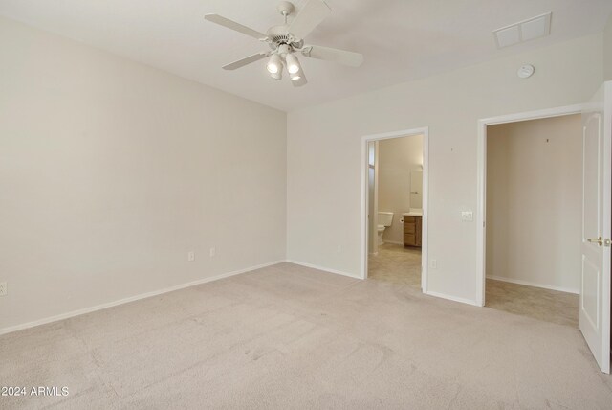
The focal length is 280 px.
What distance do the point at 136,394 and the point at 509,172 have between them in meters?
4.77

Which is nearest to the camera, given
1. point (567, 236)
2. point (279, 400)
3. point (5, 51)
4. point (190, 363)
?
point (279, 400)

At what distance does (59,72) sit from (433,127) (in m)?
4.00

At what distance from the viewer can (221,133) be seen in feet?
13.4

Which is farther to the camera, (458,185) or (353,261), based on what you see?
(353,261)

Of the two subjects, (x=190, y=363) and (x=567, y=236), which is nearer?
(x=190, y=363)

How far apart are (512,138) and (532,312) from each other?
233 cm

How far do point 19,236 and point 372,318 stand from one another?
3.33 meters

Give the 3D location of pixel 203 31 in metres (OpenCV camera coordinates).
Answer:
(-0.93, -1.56, 2.56)

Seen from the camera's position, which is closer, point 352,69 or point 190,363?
point 190,363

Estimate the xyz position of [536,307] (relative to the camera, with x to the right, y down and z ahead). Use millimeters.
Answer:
(2485, 1106, 3064)

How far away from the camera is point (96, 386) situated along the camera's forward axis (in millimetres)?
1812

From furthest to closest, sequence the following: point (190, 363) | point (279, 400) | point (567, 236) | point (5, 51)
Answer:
point (567, 236) → point (5, 51) → point (190, 363) → point (279, 400)

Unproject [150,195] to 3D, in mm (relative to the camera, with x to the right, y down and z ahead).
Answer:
(-1847, -108, 3385)

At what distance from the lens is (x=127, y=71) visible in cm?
315

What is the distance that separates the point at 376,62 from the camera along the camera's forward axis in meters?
3.13

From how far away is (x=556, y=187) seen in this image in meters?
3.64

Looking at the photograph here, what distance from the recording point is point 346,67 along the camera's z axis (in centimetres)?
321

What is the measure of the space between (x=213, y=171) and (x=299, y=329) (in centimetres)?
246

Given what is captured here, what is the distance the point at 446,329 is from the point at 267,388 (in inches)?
67.6

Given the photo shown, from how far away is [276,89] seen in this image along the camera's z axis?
394 centimetres

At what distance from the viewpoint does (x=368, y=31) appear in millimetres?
2537

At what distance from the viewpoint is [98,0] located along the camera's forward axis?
2.19 m
